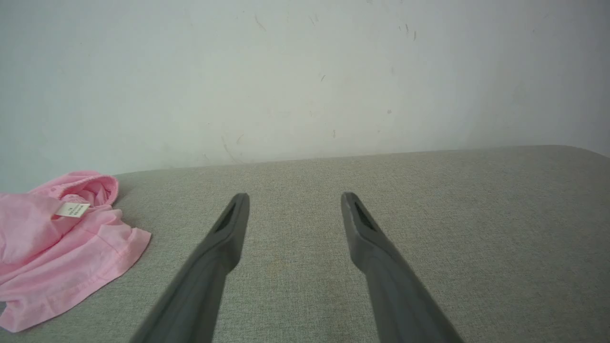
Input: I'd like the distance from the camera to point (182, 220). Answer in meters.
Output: Looks like 0.318 m.
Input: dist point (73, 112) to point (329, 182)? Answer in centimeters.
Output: Close to 49.3 cm.
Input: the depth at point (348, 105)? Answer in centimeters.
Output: Somewhere near 48.2 cm.
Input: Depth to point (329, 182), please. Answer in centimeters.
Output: I'd say 36.3 cm.
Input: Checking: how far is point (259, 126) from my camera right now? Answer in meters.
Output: 0.486 m or so.
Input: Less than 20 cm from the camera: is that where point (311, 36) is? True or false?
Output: False.
